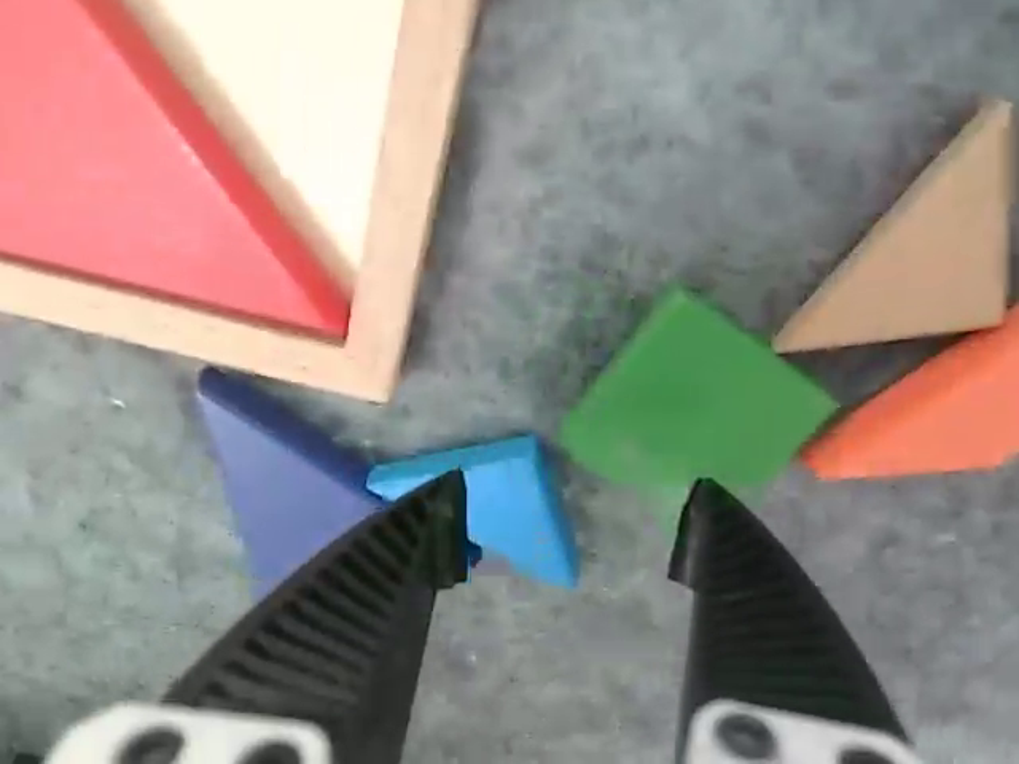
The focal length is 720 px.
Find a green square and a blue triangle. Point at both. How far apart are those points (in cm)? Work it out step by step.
Green square: at (694, 401), depth ~ 12.8 cm
Blue triangle: at (298, 494), depth ~ 14.4 cm
Gap in the image plane ~ 7.7 cm
Depth gap = 14.4 - 12.8 = 1.6 cm
Total distance = sqrt(gap in the image plane**2 + depth gap**2) = sqrt(7.7**2 + 1.6**2) = 7.9 cm
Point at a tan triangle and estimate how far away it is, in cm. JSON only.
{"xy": [929, 271], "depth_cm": 11.6}
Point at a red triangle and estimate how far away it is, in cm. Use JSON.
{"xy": [124, 191], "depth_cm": 11.4}
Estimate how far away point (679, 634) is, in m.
0.165
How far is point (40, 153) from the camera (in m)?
0.112
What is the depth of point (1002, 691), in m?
0.167
